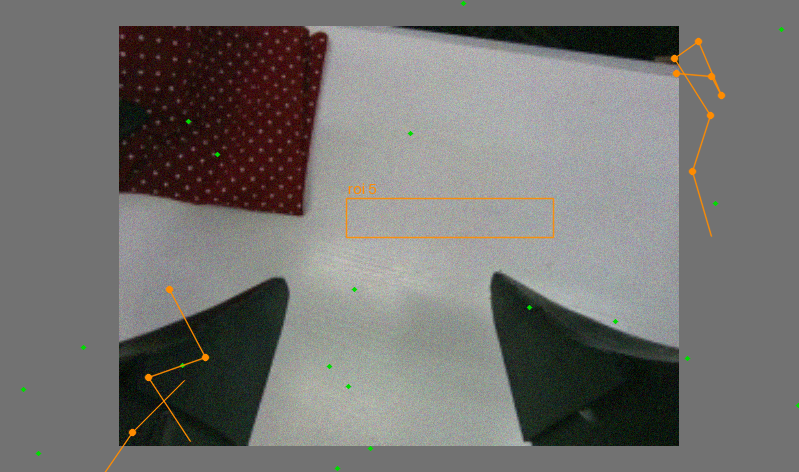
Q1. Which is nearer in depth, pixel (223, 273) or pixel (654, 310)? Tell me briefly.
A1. Between pixel (223, 273) and pixel (654, 310), the one that comes first in depth is pixel (654, 310).

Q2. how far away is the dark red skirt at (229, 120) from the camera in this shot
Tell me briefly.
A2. The depth of the dark red skirt at (229, 120) is 37 centimetres.

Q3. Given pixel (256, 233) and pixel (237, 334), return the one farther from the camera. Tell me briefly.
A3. Of pixel (256, 233) and pixel (237, 334), the one with the larger depth is pixel (256, 233).

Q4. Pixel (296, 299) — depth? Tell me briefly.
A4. Pixel (296, 299) appears at a camera distance of 33 centimetres.

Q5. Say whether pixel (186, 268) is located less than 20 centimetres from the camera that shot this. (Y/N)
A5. N

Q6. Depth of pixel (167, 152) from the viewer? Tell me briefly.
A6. The estimated depth of pixel (167, 152) from the camera is 36 centimetres.

